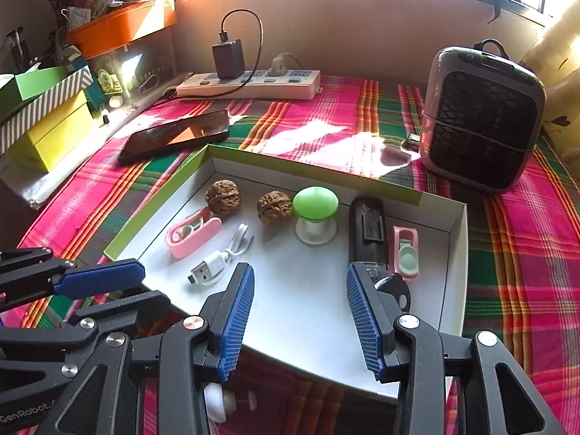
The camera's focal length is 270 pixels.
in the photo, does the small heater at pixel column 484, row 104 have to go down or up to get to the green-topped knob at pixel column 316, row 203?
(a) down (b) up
(a) down
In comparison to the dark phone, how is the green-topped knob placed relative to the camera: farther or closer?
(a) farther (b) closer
(b) closer
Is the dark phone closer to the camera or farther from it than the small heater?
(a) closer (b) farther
(b) farther
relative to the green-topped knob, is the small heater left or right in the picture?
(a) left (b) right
(b) right
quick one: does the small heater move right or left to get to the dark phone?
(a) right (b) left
(b) left
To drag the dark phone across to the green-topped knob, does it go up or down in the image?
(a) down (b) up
(a) down
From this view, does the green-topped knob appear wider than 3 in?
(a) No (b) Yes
(a) No
